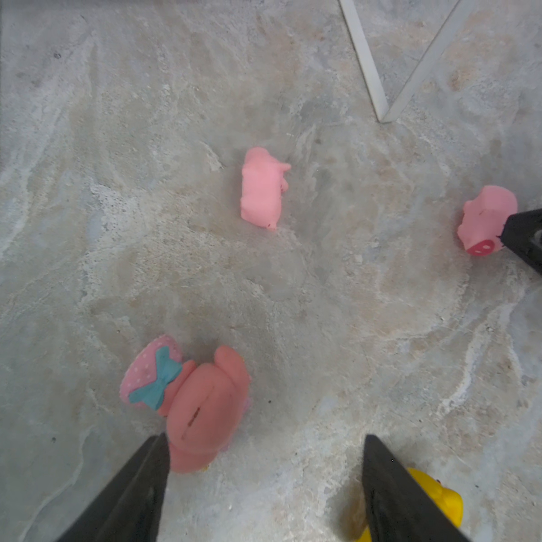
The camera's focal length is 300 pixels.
Horizontal centring check: should the small pink plastic pig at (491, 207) move left or right, with the camera held still? Left.
If the robot picked up the pink blue-bowed rubbery figurine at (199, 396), which horizontal direction would it need to carry it to reach the small pink plastic pig? Right.
In the photo, compared with the pink blue-bowed rubbery figurine, is the small pink plastic pig down or up? Up.
